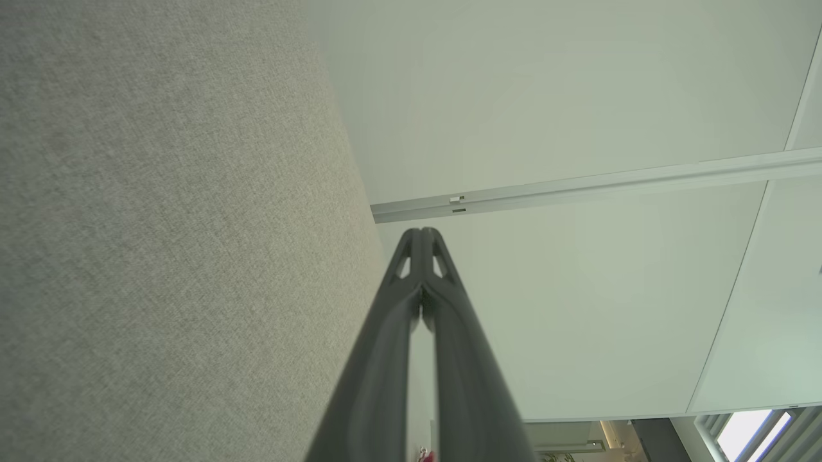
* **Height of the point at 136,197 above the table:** 0.000 m
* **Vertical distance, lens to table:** 0.160 m
